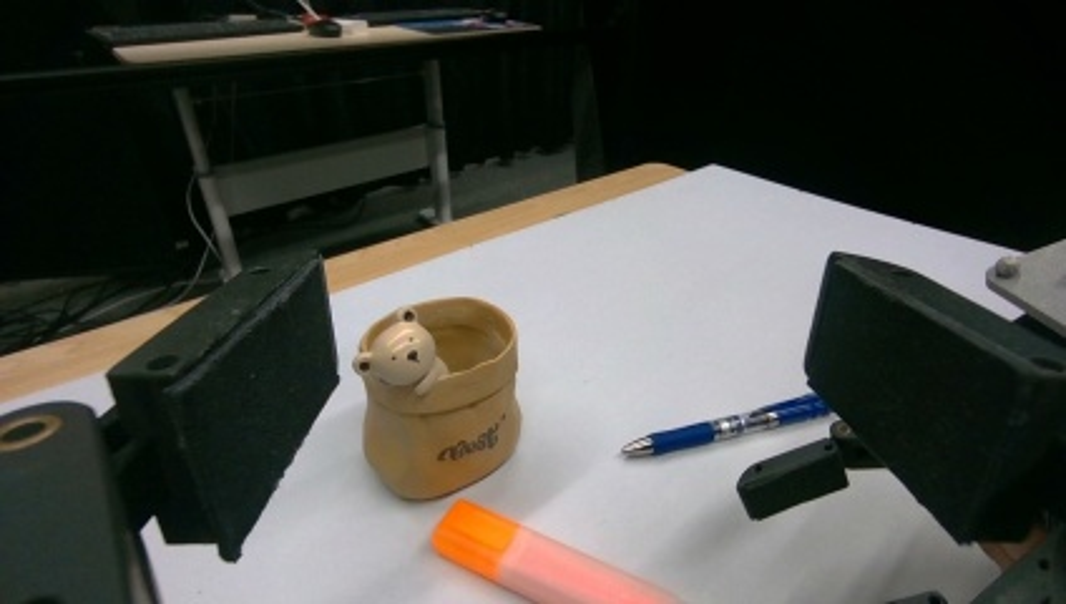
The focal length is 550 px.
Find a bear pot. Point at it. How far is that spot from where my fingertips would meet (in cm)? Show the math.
Where the fingertips would meet: at (581, 312), depth ≈ 11.2 cm
Bear pot: at (441, 393), depth ≈ 24.9 cm
Forward = object depth - fingertip depth = 24.9 - 11.2 = 13.7 cm
Right of the fingertips ≈ -5.2 cm
Down from the fingertips ≈ 3.9 cm
Distance = √(forward² + right² + down²) = √(13.7² + (-5.2)² + 3.9²) = 15.2 cm
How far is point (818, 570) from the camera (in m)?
0.25
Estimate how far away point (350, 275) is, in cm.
51.0
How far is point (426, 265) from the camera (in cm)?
50.0
